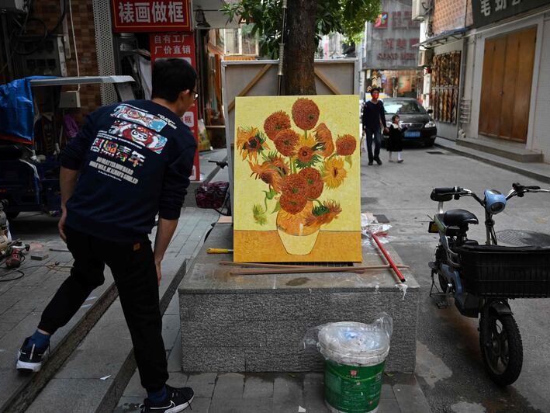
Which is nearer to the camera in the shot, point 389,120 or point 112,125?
point 112,125

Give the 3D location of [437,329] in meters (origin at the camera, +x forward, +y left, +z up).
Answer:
(4.21, -1.40, -1.06)

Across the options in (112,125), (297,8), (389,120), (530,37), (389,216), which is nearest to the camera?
(112,125)

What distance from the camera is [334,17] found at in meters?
5.49

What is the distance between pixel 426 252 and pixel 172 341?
366cm

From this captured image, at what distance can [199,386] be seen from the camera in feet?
10.3

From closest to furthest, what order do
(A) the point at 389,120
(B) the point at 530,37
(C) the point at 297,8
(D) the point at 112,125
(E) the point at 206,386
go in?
(D) the point at 112,125 → (E) the point at 206,386 → (C) the point at 297,8 → (B) the point at 530,37 → (A) the point at 389,120

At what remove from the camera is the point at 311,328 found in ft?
10.3

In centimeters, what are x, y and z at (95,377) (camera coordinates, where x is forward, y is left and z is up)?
(309, 113, -107)

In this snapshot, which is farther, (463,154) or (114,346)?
(463,154)

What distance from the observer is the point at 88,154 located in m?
2.57

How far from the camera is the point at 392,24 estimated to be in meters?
26.8

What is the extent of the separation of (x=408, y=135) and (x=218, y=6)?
861 cm

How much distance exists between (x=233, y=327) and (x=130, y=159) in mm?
1315

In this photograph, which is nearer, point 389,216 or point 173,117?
point 173,117

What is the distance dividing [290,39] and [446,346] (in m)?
2.81

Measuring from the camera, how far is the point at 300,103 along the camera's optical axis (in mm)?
3520

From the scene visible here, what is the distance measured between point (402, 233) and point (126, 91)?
439 cm

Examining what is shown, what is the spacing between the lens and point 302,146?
3.50m

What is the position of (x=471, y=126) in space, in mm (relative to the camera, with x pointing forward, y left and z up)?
(17117, -6863, 2808)

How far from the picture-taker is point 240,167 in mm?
3509

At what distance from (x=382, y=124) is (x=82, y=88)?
768 cm

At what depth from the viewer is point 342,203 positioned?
3.49 metres
